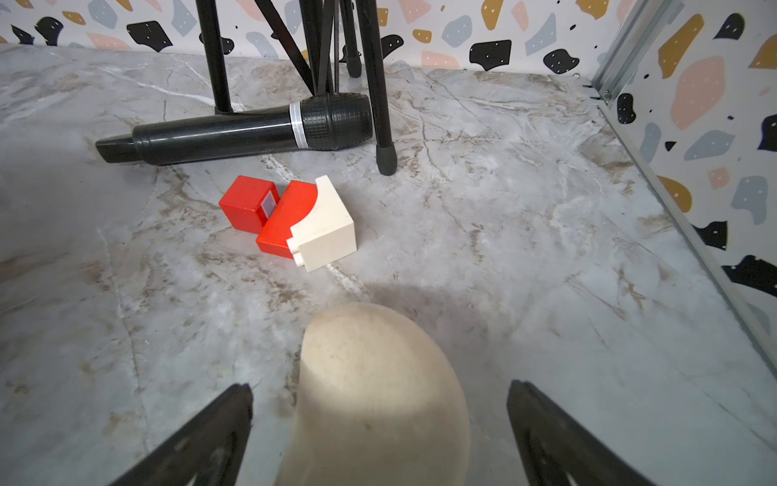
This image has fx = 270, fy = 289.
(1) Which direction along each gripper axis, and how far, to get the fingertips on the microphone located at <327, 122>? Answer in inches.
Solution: left: 1.9 inches, up: 2.7 inches, forward: 7.3 inches
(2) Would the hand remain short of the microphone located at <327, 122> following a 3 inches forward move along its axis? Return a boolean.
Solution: true
